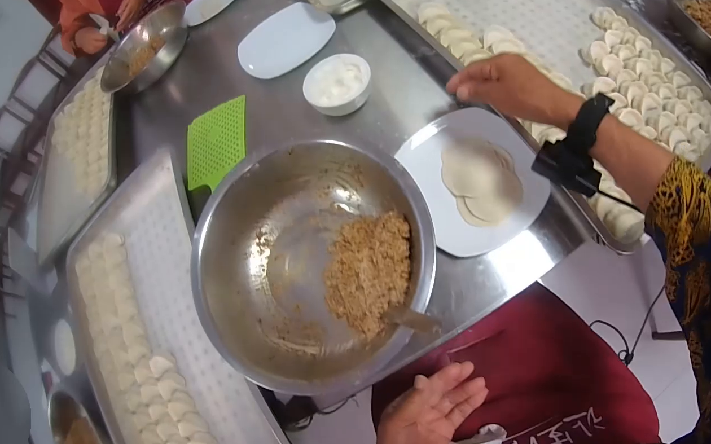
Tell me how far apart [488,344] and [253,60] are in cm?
61.1

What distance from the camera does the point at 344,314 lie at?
0.404 m

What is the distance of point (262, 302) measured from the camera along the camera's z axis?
436mm

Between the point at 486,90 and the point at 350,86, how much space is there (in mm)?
202

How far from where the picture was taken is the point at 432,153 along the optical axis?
42.8cm

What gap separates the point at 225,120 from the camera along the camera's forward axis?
560mm

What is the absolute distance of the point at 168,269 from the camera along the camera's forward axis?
19.49 inches

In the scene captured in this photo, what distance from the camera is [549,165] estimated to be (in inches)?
11.23

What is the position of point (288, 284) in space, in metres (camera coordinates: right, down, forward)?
(-0.090, 0.081, 0.447)

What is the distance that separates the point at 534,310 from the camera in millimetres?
454

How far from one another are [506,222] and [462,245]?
5.9 cm

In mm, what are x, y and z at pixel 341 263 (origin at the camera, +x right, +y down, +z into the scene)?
(-15, 46, 384)

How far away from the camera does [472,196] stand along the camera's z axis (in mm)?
386

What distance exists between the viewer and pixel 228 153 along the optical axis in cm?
53.2

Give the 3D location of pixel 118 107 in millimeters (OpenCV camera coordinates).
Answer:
(-648, -290, 729)

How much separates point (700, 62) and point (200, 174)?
997mm

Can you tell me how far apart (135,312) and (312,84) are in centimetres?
46.8

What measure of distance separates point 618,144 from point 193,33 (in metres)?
0.884
